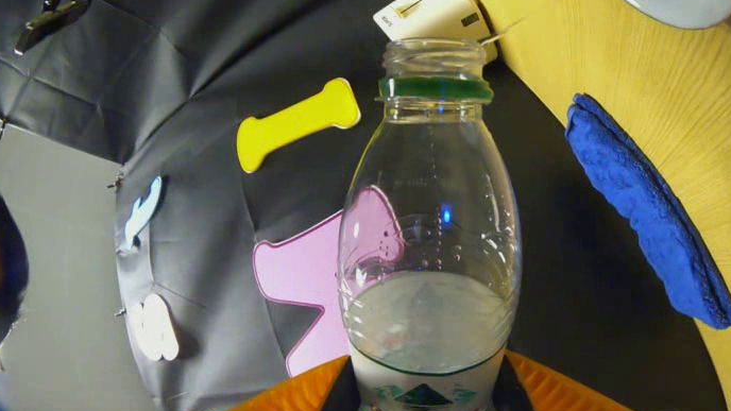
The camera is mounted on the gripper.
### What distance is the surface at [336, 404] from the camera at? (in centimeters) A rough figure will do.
~11 centimeters

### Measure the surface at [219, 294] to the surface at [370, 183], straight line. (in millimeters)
~706 millimeters

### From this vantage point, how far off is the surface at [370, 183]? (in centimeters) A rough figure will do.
~10 centimeters

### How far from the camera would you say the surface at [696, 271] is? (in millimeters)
~208 millimeters

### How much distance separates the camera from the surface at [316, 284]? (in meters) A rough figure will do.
~0.57 meters

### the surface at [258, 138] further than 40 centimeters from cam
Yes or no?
yes

